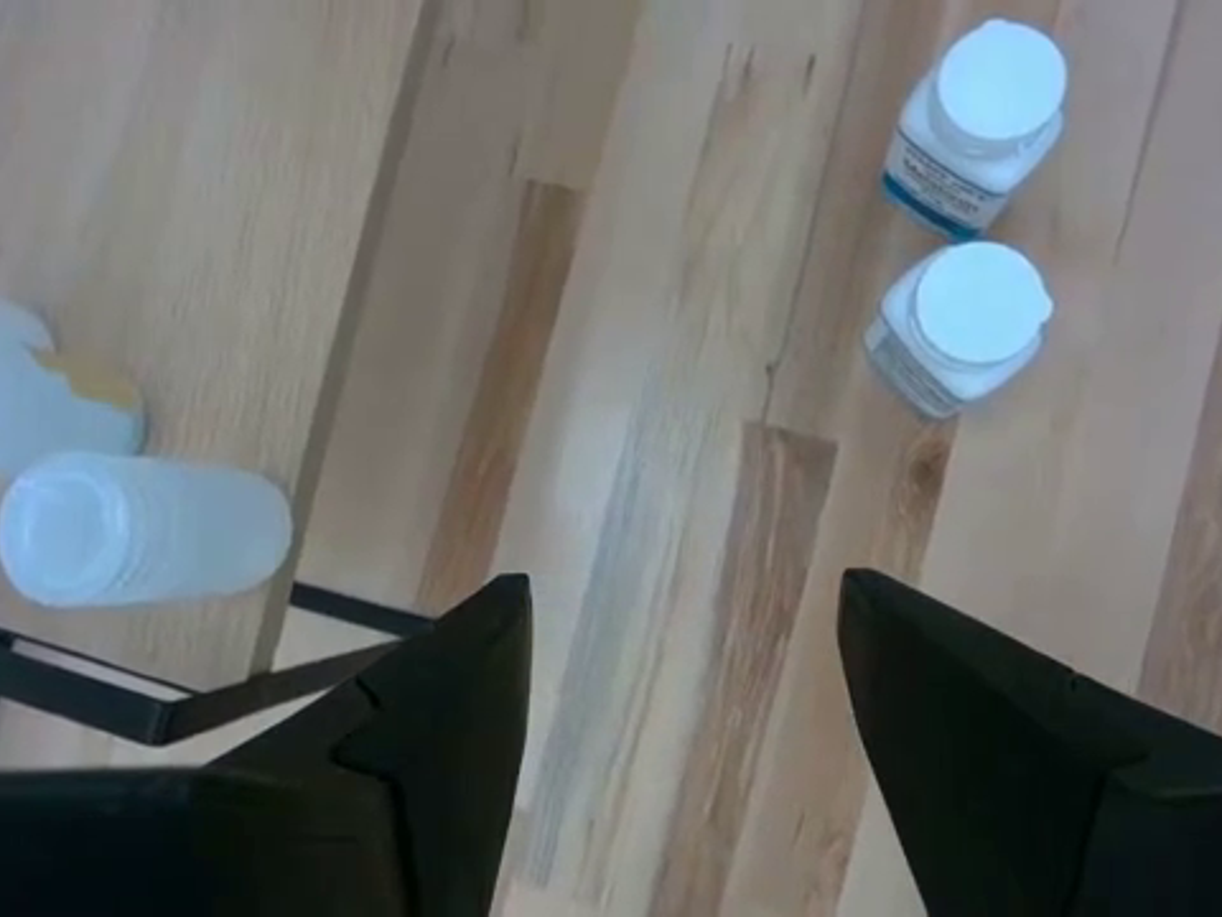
> If an object at the centre and the white cap at (x=983, y=304) were listed from right to left, would the white cap at (x=983, y=304) be listed after or before the centre object?
Before
> Laying a cloth over one half of the frame, left or right, which half leaves the white cap at (x=983, y=304) covered?
Right
